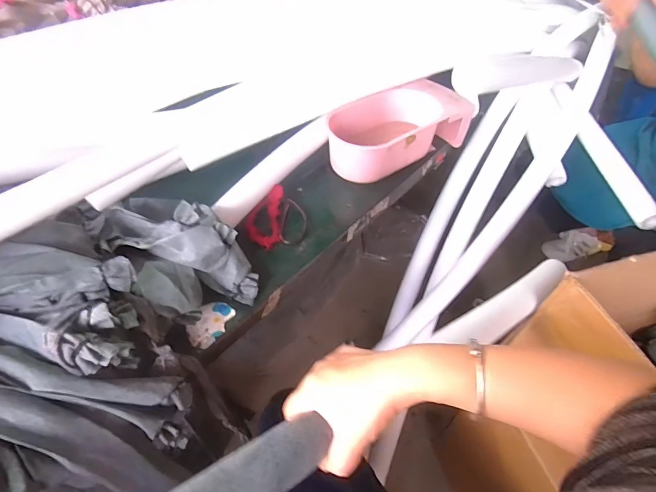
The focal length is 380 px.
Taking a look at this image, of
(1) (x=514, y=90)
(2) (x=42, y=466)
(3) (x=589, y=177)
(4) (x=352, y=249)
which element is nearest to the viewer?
(2) (x=42, y=466)

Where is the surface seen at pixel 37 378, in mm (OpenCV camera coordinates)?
(-287, 131, 376)

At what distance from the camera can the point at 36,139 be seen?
22.47 inches

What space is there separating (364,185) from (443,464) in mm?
789

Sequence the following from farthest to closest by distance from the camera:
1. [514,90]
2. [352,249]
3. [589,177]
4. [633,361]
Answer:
[352,249] > [589,177] > [514,90] > [633,361]

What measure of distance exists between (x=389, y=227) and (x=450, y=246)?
686 mm

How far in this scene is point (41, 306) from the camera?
0.42 m

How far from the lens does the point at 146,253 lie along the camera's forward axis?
502 millimetres

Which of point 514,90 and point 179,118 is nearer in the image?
point 179,118

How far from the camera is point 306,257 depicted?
0.59 meters

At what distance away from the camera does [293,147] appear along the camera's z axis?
0.67 meters

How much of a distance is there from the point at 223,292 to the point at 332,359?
0.22 m

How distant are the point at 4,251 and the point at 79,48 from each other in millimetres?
317

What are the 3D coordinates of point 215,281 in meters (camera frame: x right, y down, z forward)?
(-0.157, 0.049, 0.527)

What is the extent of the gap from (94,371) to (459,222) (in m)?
0.71

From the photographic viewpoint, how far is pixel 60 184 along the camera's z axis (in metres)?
0.47

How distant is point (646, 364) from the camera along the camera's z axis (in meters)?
0.40

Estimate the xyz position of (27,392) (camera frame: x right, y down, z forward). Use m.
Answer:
(-0.293, 0.143, 0.370)

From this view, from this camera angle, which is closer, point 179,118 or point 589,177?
point 179,118

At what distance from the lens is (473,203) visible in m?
0.83

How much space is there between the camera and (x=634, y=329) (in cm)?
82.4

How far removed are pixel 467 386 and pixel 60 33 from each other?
26.36 inches

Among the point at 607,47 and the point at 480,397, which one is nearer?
the point at 480,397
